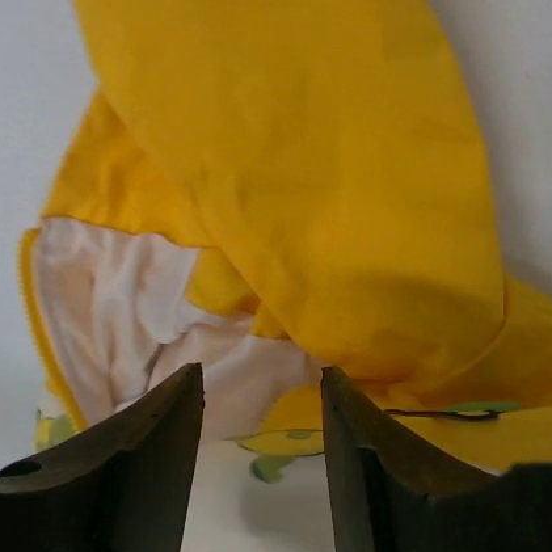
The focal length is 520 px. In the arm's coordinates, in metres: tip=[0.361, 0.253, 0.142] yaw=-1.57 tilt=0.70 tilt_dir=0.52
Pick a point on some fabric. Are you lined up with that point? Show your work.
Fabric: pixel (266, 213)
Spot straight below the gripper: (319, 326)
Offset right in the image: about -0.023 m
Offset up in the image: about 0.041 m
Image right, in the arm's axes = (cos(yaw), sin(yaw)) = (cos(-1.57), sin(-1.57)) = (0.001, -1.000)
Image up, in the arm's axes = (-sin(yaw), cos(yaw)) = (1.000, 0.001)
Move = offset right * image right + offset up * image up = -0.023 * (0.001, -1.000) + 0.041 * (1.000, 0.001) = (0.041, 0.023) m
New position = tip + move = (0.361, 0.253) + (0.041, 0.023) = (0.402, 0.276) m
Distance to move = sqrt(0.041^2 + 0.023^2) = 0.047 m
Lined up (within 0.02 m)? 0.047 >= 0.02, so no
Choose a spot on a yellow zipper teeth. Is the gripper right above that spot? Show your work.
Yellow zipper teeth: pixel (57, 373)
Spot straight below the gripper: (319, 326)
Offset right in the image: about -0.142 m
Offset up in the image: about -0.044 m
Image right, in the arm's axes = (cos(yaw), sin(yaw)) = (cos(-1.57), sin(-1.57)) = (0.001, -1.000)
Image up, in the arm's axes = (-sin(yaw), cos(yaw)) = (1.000, 0.001)
Move = offset right * image right + offset up * image up = -0.142 * (0.001, -1.000) + (-0.044) * (1.000, 0.001) = (-0.044, 0.142) m
New position = tip + move = (0.361, 0.253) + (-0.044, 0.142) = (0.317, 0.395) m
Distance to move = sqrt((-0.044)^2 + 0.142^2) = 0.149 m
Lined up (within 0.02 m)? 0.149 >= 0.02, so no
